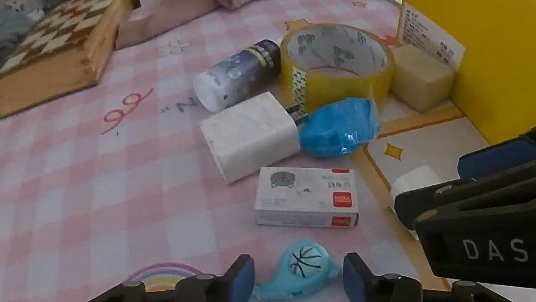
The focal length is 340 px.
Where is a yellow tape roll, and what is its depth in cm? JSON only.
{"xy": [328, 63], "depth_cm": 29.0}
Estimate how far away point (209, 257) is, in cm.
17.5
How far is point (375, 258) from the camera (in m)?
0.176
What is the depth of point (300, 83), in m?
0.223
